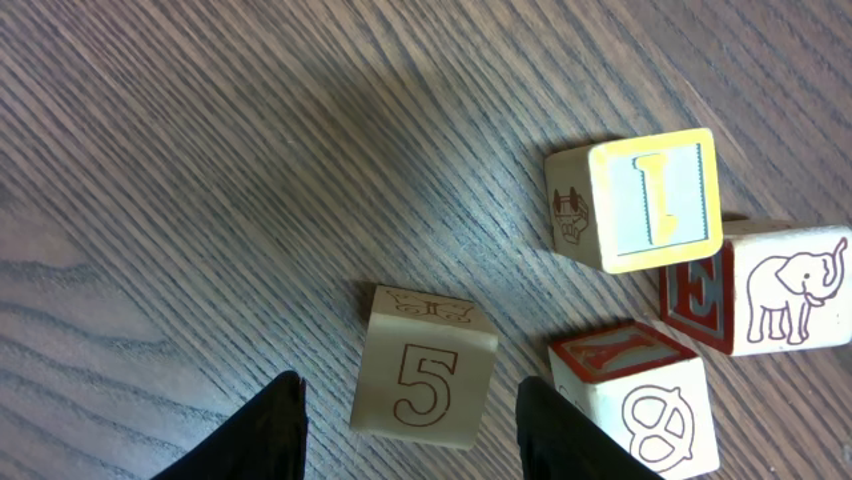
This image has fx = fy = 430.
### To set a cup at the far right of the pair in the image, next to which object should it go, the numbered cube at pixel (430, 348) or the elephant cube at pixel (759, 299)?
the elephant cube

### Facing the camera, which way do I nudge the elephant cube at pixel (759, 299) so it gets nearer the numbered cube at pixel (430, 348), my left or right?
right

